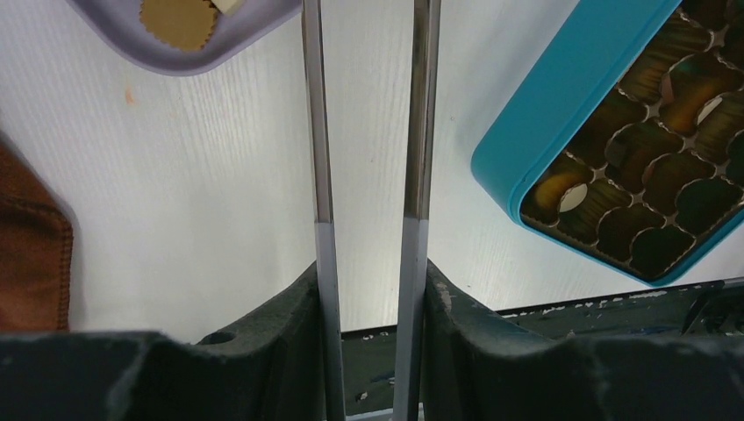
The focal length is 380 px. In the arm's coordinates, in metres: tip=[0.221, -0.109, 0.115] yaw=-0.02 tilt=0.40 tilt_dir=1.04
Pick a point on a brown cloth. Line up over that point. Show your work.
Brown cloth: at (34, 225)
Where the gripper would land: (339, 157)
Error right in the picture ≈ -0.172 m
Error up in the picture ≈ -0.019 m
Picture right, in the arm's axes = (cos(yaw), sin(yaw)) = (cos(-0.02), sin(-0.02)) = (1.000, -0.020)
Picture up, in the arm's axes = (-sin(yaw), cos(yaw)) = (0.020, 1.000)
Move = error right · picture right + error up · picture up = -0.172 · (1.000, -0.020) + (-0.019) · (0.020, 1.000) = (-0.172, -0.016) m
Target = tip + move = (0.221, -0.109) + (-0.172, -0.016) = (0.049, -0.125) m
Distance to move = √((-0.172)² + (-0.016)²) = 0.173 m
Lined up before moving (within 0.02 m)? 0.173 ≥ 0.02, so no
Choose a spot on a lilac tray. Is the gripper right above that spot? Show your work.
Lilac tray: at (192, 65)
Where the gripper would land: (339, 157)
Error right in the picture ≈ -0.070 m
Error up in the picture ≈ 0.061 m
Picture right, in the arm's axes = (cos(yaw), sin(yaw)) = (cos(-0.02), sin(-0.02)) = (1.000, -0.020)
Picture up, in the arm's axes = (-sin(yaw), cos(yaw)) = (0.020, 1.000)
Move = error right · picture right + error up · picture up = -0.070 · (1.000, -0.020) + 0.061 · (0.020, 1.000) = (-0.069, 0.062) m
Target = tip + move = (0.221, -0.109) + (-0.069, 0.062) = (0.152, -0.047) m
Distance to move = √((-0.069)² + 0.062²) = 0.093 m
Lined up (within 0.02 m)? 0.093 ≥ 0.02, so no
